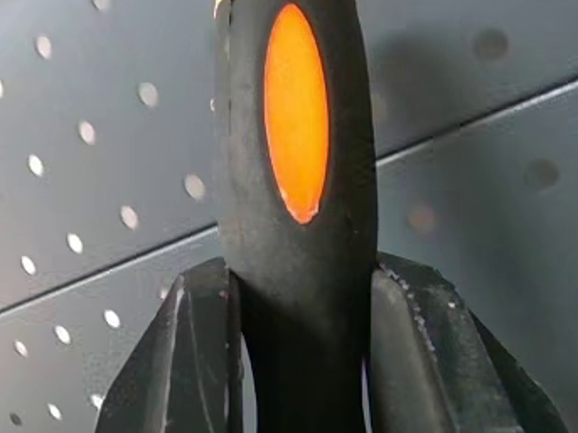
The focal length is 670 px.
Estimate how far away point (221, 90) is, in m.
0.094
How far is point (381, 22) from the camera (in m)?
0.137
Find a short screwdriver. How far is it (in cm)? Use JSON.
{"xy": [295, 171], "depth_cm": 8.7}
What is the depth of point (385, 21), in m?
0.136
